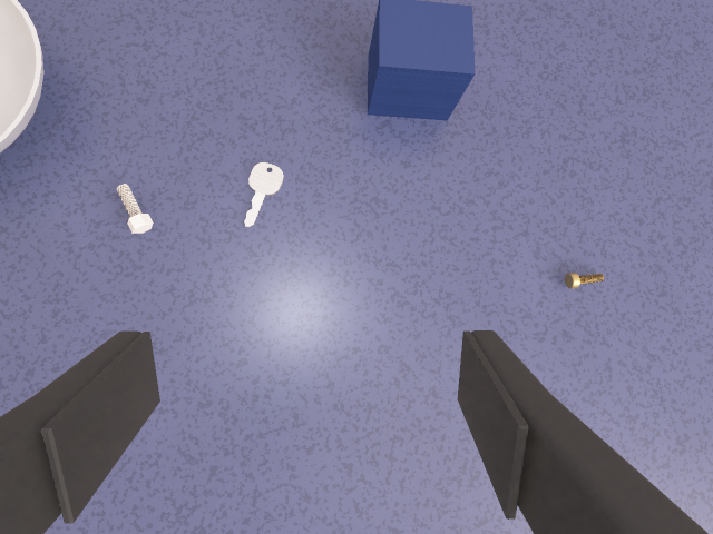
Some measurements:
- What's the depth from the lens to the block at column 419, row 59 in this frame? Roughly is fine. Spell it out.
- Twenty-seven centimetres.
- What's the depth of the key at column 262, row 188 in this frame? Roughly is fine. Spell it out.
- Thirty centimetres.
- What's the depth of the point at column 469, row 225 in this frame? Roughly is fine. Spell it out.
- Thirty-one centimetres.
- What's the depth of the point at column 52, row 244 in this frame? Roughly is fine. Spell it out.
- Twenty-eight centimetres.
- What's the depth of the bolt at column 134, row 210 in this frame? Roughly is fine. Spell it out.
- Twenty-eight centimetres.
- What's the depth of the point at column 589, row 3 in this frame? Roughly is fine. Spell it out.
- Thirty-six centimetres.
